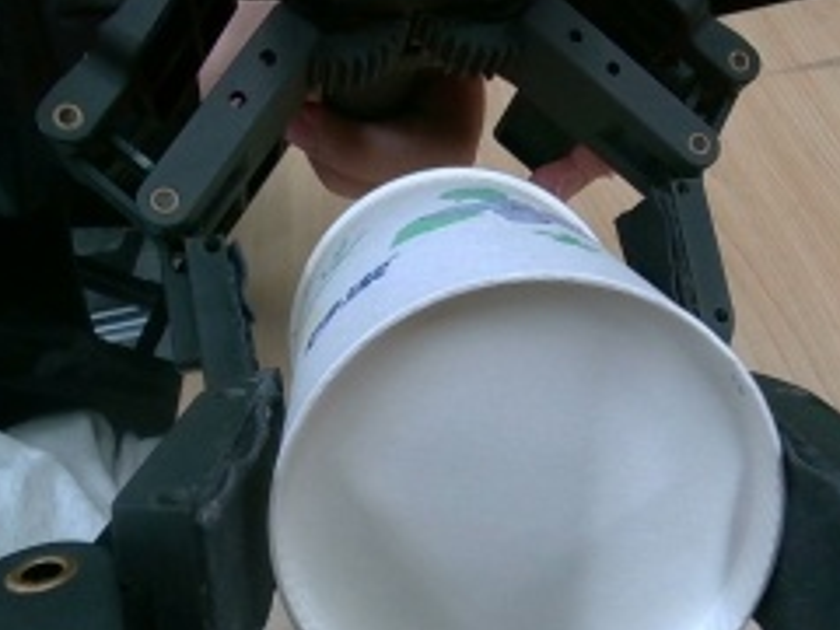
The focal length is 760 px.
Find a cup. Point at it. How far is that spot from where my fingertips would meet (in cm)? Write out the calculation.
Where the fingertips would meet: pixel (495, 428), depth ≈ 11.2 cm
Cup: pixel (519, 505), depth ≈ 7.6 cm
Forward = object depth - fingertip depth = 7.6 - 11.2 = -3.6 cm
Right of the fingertips ≈ 0.0 cm
Down from the fingertips ≈ 0.6 cm
Total distance = sqrt(forward^2 + right^2 + down^2) = sqrt((-3.6)^2 + 0.0^2 + 0.6^2) = 3.6 cm
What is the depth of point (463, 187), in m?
0.105
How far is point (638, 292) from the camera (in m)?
0.069
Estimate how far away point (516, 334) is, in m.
0.071
